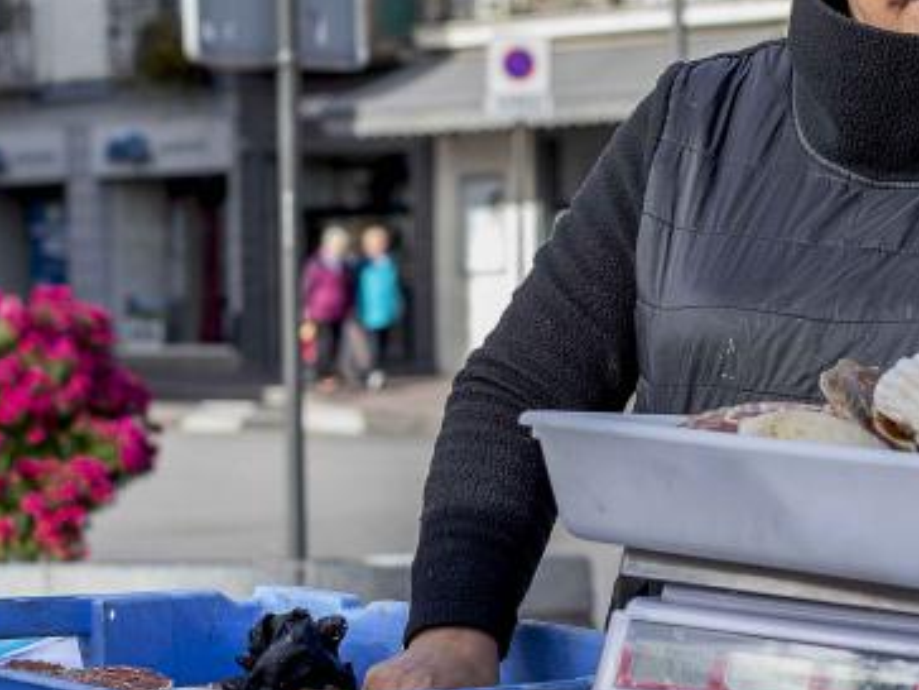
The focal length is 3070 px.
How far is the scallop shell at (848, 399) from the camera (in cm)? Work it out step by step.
Endpoints: (839, 359), (872, 431)
Real size ≈ 6.8 cm
Size in the image = √((872 - 839)² + (431 - 359)²) = 79 px
Distance = focal length · real size / size in the image = 3070 · 6.8 / 79 = 264.3 cm
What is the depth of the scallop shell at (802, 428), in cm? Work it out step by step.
Endpoints: (737, 426), (885, 445)
Real size ≈ 12.4 cm
Size in the image = √((885 - 737)² + (445 - 426)²) = 149 px
Distance = focal length · real size / size in the image = 3070 · 12.4 / 149 = 255.5 cm
